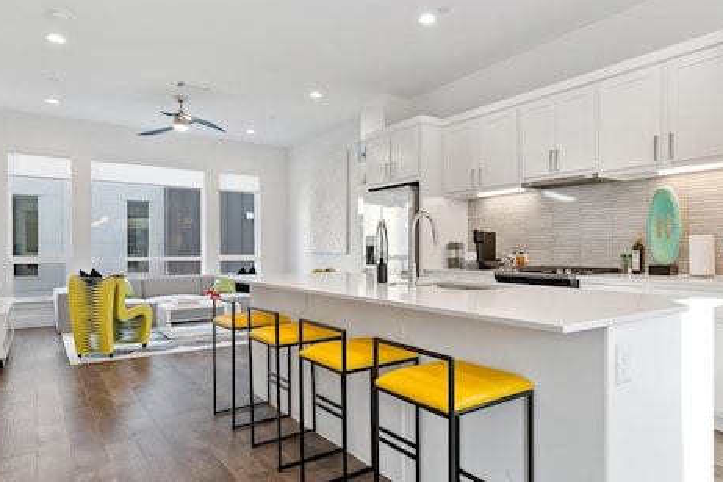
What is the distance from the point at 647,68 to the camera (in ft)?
10.9

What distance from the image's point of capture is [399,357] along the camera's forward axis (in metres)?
2.15

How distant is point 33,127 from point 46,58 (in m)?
2.84

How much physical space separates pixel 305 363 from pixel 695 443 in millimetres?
2134

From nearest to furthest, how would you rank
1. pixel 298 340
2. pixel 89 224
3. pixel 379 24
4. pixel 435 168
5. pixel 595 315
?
1. pixel 595 315
2. pixel 298 340
3. pixel 379 24
4. pixel 435 168
5. pixel 89 224

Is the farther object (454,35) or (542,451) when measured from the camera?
(454,35)

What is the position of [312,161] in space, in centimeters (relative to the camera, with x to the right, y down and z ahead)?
(-80, -134, 882)

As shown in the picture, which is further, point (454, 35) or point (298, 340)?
point (454, 35)

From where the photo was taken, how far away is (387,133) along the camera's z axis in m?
5.81

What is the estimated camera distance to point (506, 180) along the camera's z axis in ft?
14.8

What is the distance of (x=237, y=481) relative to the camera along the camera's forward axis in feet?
8.26

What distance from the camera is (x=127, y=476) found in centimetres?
262

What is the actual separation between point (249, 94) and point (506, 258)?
12.3 ft

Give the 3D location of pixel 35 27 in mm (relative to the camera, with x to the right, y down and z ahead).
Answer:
(-2715, -1792, 4656)

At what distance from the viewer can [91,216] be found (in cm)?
823

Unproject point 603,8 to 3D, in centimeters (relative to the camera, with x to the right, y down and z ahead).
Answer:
(188, -180, 381)

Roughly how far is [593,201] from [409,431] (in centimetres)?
280

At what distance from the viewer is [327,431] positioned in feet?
9.83

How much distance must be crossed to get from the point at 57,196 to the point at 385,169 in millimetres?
5287

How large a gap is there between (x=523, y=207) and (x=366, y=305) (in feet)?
8.82

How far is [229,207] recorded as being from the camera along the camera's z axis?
9464 millimetres

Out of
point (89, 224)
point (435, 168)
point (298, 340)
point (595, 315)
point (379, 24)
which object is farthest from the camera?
point (89, 224)

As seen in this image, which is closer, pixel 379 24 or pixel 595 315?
pixel 595 315
